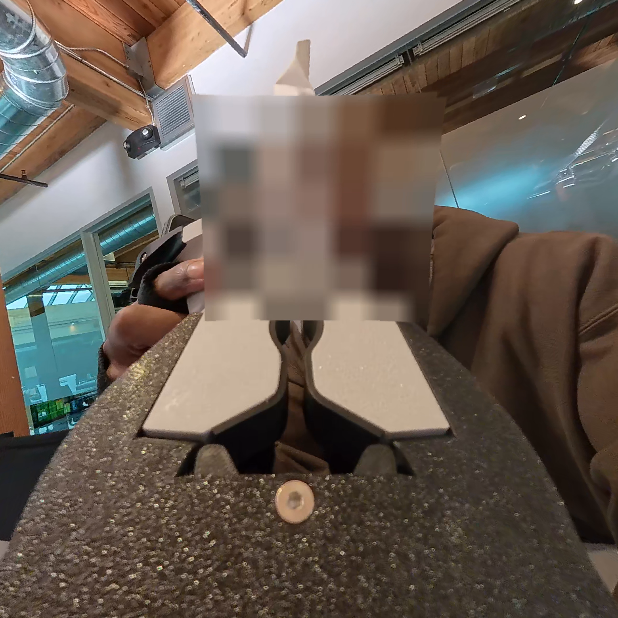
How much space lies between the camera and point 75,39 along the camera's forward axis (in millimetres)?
1863

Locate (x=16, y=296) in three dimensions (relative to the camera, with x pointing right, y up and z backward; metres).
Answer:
(-3.715, 0.186, -3.906)

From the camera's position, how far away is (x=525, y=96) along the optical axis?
2013 mm

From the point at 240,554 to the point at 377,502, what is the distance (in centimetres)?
2.1

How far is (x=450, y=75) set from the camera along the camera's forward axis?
2.165 m

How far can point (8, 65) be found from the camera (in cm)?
140.0

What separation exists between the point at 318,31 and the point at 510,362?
2.246 metres

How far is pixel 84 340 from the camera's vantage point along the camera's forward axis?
3423 millimetres

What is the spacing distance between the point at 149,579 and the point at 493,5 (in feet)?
7.791

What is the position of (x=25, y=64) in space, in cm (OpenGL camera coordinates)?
(-136.1, 117.8, -138.3)

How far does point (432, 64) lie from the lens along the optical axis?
76.84 inches

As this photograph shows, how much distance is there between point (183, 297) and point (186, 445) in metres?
0.134

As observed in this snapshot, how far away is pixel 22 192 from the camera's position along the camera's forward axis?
318.2cm

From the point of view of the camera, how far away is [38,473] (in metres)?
0.855

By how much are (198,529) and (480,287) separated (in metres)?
0.424

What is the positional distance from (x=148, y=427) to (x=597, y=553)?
44.9 cm

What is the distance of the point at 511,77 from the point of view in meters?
2.033

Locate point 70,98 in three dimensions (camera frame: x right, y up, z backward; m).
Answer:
(-1.569, 1.391, -1.925)
